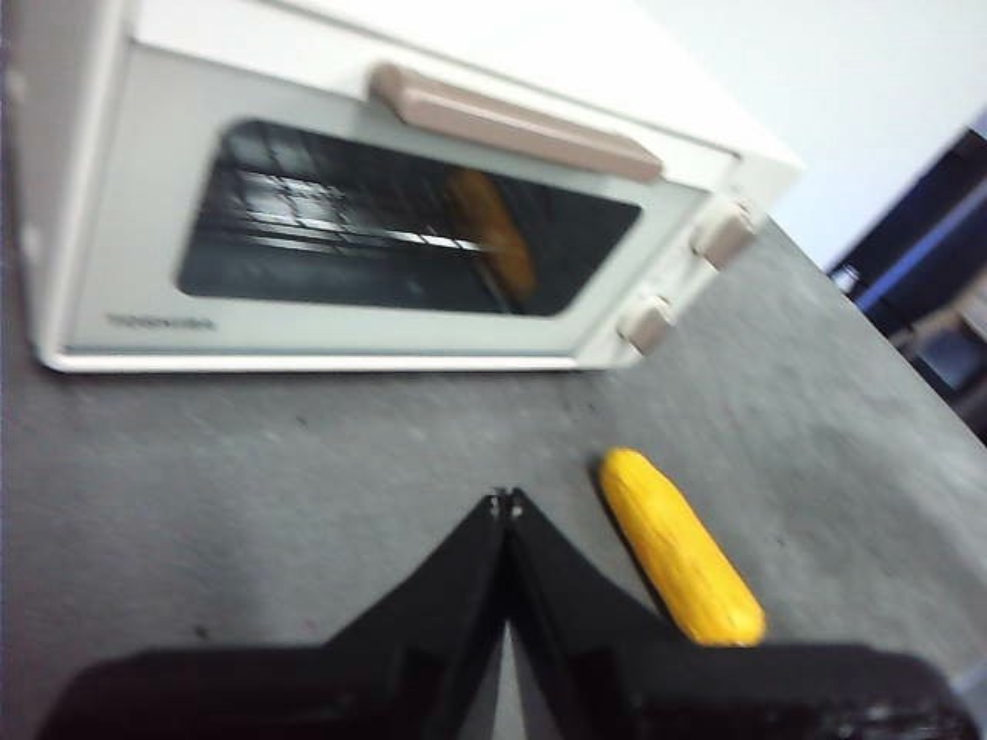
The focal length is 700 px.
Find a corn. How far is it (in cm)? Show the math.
Position in the image: (679, 543)
Edges: (642, 576), (706, 530)
Span in pixels = √((706 - 642)² + (576 - 530)²) = 79 px
Real span ≈ 4.4 cm
Distance from the camera = focal length · real span / span in pixels = 700 · 4.4 / 79 = 39.0 cm
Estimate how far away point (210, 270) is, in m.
0.28
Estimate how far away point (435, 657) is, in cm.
7.1
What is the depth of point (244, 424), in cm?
34.1
